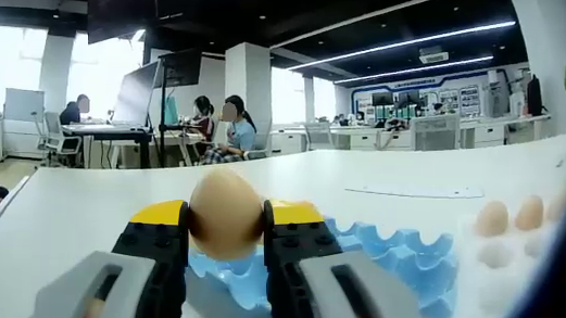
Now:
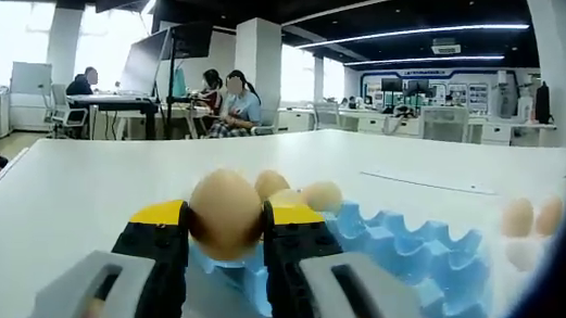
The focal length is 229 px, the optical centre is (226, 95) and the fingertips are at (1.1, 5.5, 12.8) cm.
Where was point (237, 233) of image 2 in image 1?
[236, 235]
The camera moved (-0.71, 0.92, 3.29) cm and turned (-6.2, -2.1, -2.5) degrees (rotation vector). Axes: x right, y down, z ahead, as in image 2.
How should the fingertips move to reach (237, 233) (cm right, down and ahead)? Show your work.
Same point in image 1: (236, 235)
Lens distortion: too large to triangulate
Depth ≈ 9.2 cm
Right of the camera ≈ 0.5 cm
Down from the camera ≈ 6.4 cm
Offset = (right, down, depth) − fingertips = (0.5, 6.4, 9.2) − (1.1, 5.5, 12.8) = (-0.6, 0.9, -3.6) cm
Would the fingertips close on that exact spot? maybe
